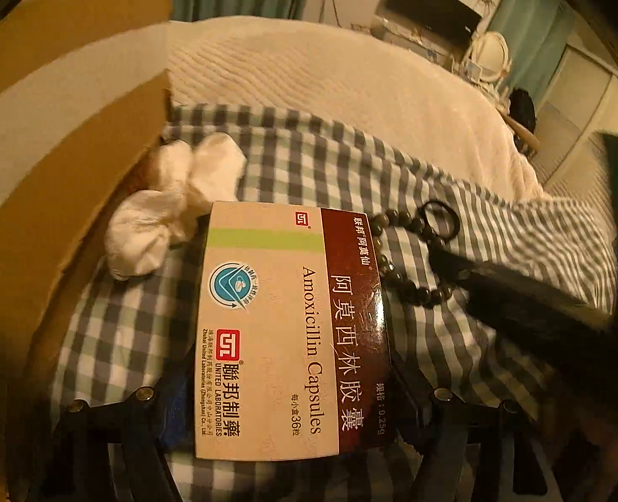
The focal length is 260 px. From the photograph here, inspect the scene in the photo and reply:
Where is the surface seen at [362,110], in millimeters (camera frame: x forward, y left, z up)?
(227, -55, 140)

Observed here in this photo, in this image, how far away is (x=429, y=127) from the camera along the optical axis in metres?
0.26

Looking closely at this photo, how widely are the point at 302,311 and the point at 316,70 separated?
0.837 feet

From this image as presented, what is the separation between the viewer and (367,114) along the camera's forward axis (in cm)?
22.8

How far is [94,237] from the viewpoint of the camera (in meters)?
0.09

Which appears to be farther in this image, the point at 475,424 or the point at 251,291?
the point at 251,291

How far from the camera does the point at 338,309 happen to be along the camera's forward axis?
100 millimetres

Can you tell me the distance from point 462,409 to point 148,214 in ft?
0.46

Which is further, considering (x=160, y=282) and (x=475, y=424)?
(x=160, y=282)

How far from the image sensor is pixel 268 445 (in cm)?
6.9

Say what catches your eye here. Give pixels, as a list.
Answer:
- bracelet (392,256)
- open cardboard box (50,188)

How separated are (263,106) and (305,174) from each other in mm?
73

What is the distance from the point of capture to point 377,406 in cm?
8.3

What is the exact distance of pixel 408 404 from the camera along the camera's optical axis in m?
0.07

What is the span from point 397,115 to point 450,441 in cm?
28.7

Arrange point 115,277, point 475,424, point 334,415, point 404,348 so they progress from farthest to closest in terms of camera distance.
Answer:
point 404,348 → point 115,277 → point 334,415 → point 475,424

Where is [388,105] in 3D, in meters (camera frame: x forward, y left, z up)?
(0.246, -0.089, 0.161)

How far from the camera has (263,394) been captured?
0.08m
